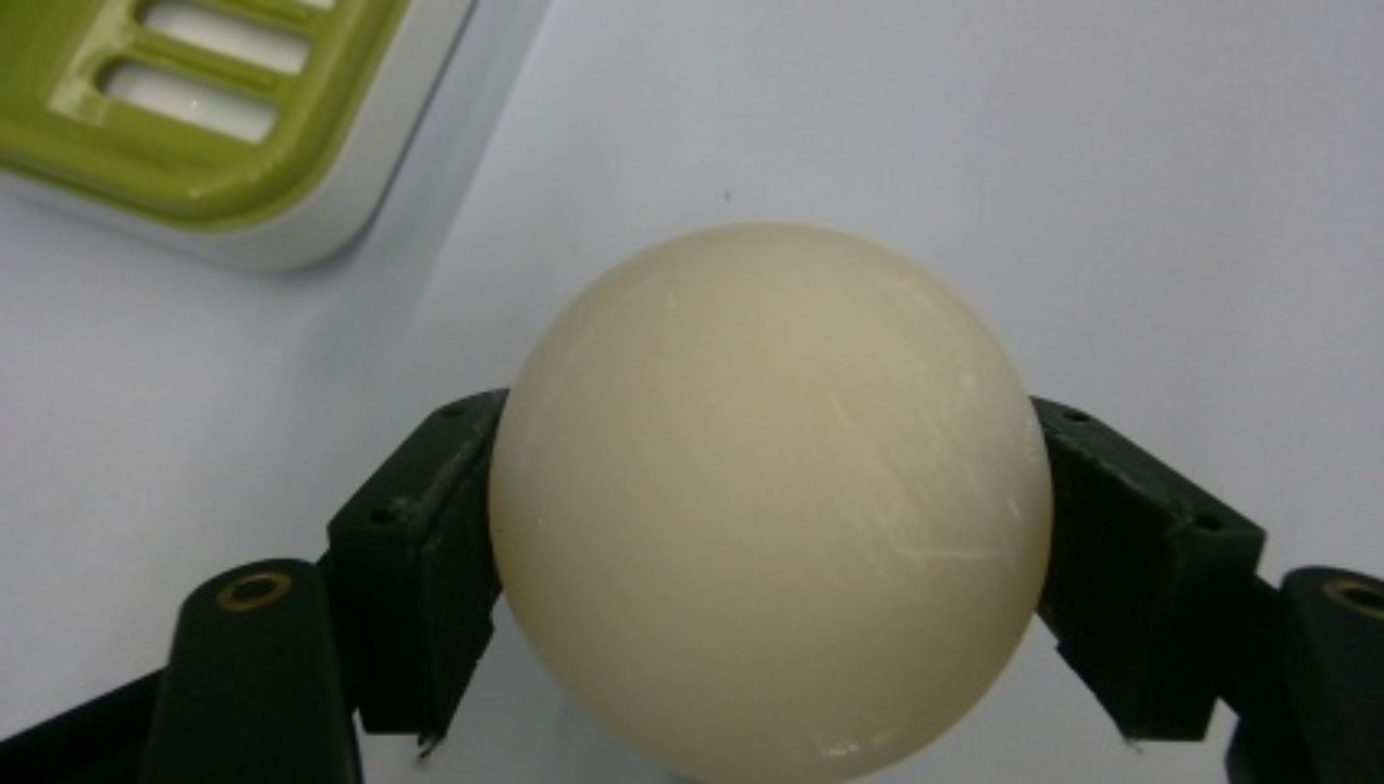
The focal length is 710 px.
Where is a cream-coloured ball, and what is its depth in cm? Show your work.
Pixel: (771, 491)
Edge pixels: (572, 305), (972, 705)
Apparent span = √((972 − 572)² + (705 − 305)²) = 566 px
Real span ≈ 6.2 cm
Depth = focal length × real span ÷ apparent span = 710 × 6.2 ÷ 566 = 7.8 cm
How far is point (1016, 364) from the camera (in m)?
0.153
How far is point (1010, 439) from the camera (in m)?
0.079
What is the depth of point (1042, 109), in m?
0.168
